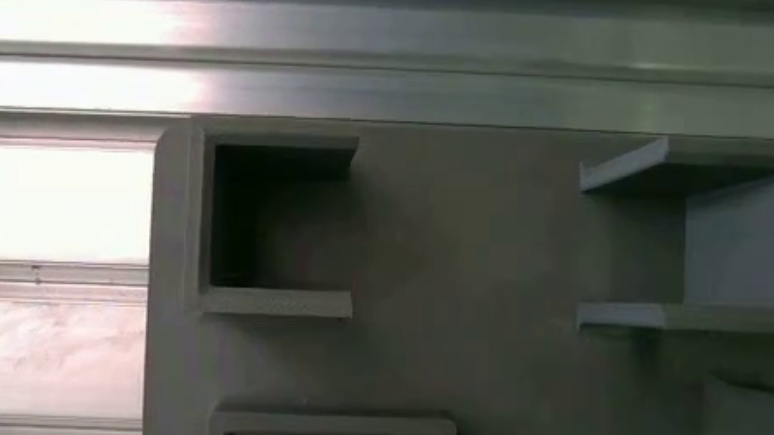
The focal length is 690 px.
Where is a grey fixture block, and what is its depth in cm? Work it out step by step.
Location: (752, 208)
Endpoints: (700, 330), (705, 148)
Apparent size = sqrt((705 - 700)^2 + (330 - 148)^2) = 182 px
Actual size ≈ 3.6 cm
Depth = focal length * actual size / apparent size = 690 * 3.6 / 182 = 13.6 cm
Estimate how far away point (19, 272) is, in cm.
18.0
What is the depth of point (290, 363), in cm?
17.2
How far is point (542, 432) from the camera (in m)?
0.172
